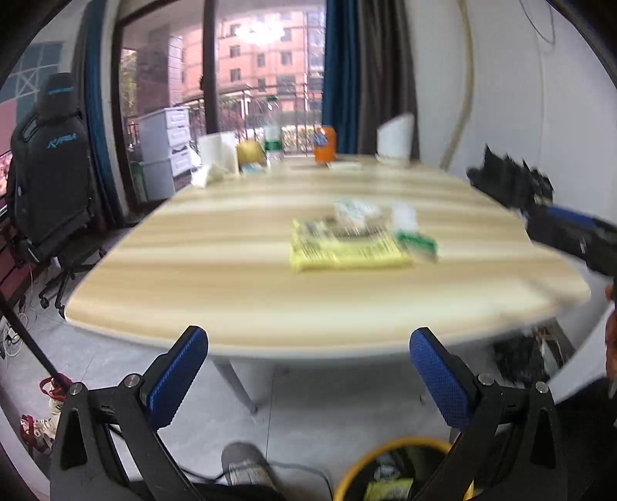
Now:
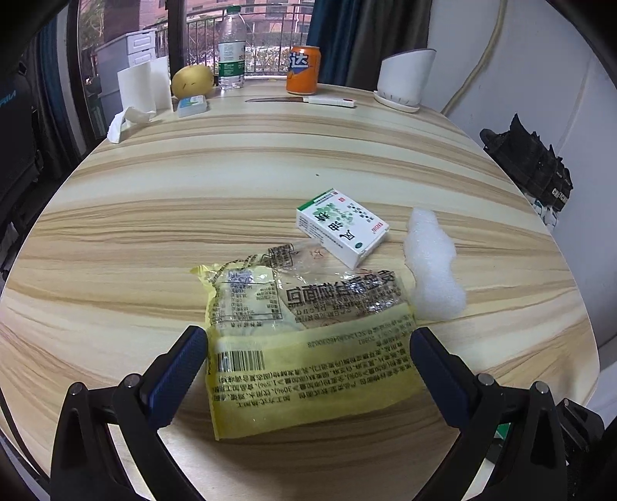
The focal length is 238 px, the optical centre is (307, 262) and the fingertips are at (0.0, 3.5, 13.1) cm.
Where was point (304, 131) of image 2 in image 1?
[333, 184]
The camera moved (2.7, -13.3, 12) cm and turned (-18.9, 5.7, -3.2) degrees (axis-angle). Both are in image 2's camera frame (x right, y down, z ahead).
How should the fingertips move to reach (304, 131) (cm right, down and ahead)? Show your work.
Match in image 1: (333, 184)
Lens distortion: too large to triangulate
Depth by eye ≈ 27.6 cm
Right of the camera ≈ -0.4 cm
Down from the camera ≈ -17.0 cm
Offset = (right, down, depth) - fingertips = (-0.4, -17.0, 27.6) - (0.0, 3.5, 13.1) = (-0.4, -20.5, 14.5) cm
Between the fingers? no
